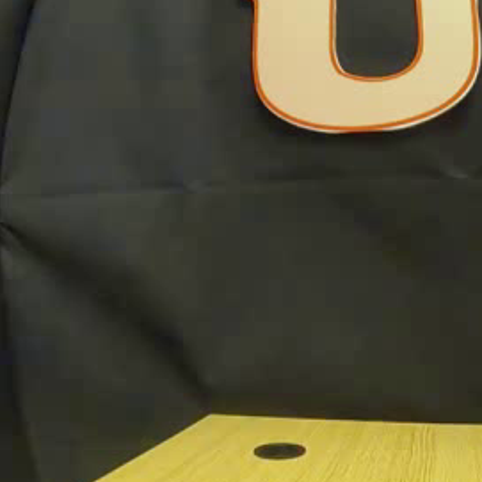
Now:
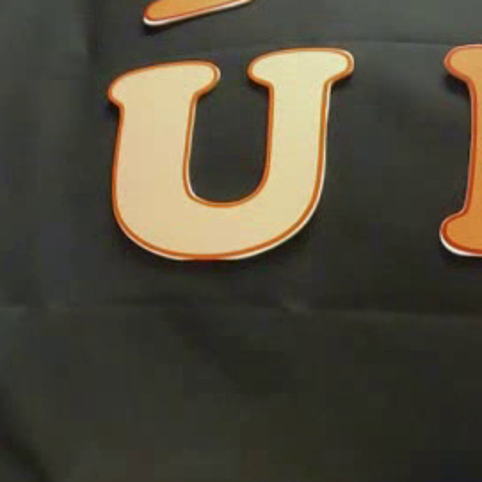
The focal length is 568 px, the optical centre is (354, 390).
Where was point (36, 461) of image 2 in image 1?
[179, 348]
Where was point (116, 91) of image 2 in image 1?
out of view
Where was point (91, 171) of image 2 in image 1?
[227, 57]
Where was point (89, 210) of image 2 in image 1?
[228, 94]
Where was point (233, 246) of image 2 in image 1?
[392, 117]
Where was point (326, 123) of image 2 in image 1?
[476, 4]
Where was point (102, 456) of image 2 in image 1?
[253, 339]
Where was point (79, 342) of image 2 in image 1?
[228, 222]
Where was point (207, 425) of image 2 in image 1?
[368, 303]
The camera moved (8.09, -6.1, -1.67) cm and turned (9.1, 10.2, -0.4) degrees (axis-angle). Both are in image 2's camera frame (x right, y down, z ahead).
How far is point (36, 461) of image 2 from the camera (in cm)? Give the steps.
In image 1: (179, 348)
Lens distortion: too large to triangulate
Estimated depth ≈ 68.1 cm
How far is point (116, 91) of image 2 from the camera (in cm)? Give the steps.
In image 1: out of view, so can't triangulate
Estimated depth ≈ 61.5 cm
